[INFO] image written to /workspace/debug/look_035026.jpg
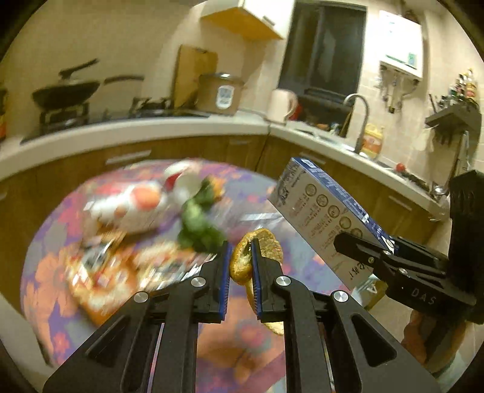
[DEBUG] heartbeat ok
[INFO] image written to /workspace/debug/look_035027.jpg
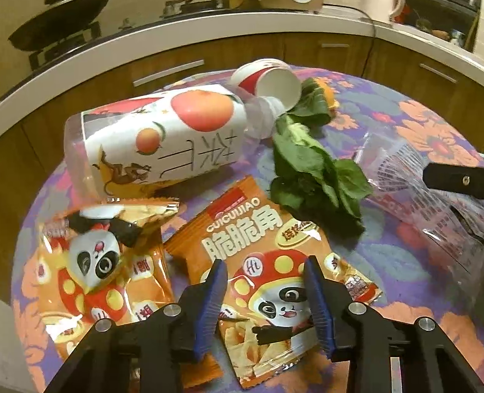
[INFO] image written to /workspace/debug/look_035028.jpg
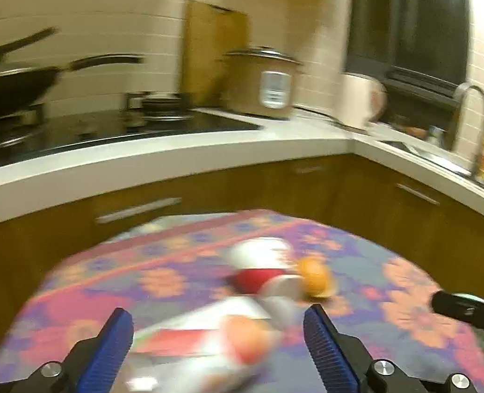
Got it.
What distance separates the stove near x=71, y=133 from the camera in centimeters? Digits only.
47.1
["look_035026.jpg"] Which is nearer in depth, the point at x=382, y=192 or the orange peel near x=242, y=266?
orange peel near x=242, y=266
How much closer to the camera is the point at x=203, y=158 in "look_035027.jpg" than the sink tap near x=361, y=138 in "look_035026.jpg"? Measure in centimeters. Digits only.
82.7
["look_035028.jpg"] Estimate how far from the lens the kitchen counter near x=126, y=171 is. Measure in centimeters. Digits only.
40.8
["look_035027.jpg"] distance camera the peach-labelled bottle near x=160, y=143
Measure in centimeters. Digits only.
13.7
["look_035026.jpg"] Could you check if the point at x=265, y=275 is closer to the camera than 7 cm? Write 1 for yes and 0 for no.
0
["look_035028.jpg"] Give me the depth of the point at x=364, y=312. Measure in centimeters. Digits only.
31.6
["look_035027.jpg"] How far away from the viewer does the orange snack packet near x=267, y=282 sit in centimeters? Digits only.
11.8
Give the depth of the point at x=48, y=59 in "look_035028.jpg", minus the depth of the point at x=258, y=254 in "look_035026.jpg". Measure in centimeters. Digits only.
57.0
